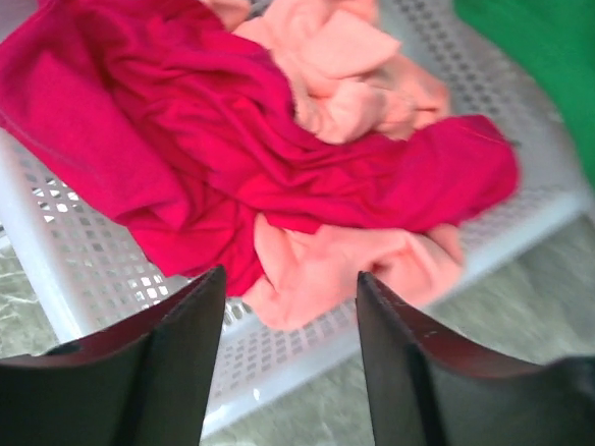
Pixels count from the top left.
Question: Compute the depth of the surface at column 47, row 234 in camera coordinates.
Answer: 23.8 cm

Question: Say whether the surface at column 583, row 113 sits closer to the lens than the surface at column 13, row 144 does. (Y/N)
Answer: Y

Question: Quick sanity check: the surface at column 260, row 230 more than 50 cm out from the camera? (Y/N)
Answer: N

